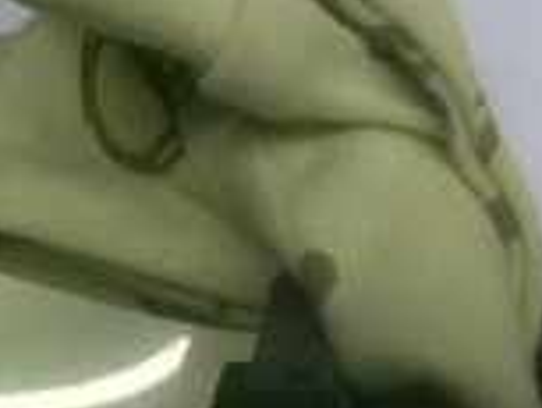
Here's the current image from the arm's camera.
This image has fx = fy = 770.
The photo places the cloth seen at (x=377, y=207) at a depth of 9 cm.
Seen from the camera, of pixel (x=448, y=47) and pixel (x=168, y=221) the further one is pixel (x=168, y=221).
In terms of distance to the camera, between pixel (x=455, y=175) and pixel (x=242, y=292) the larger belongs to pixel (x=242, y=292).
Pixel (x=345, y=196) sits 9 cm from the camera.
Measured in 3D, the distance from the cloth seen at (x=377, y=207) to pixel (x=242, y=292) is 4 cm.
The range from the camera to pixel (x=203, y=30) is 9 cm.
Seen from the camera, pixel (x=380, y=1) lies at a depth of 9 cm.
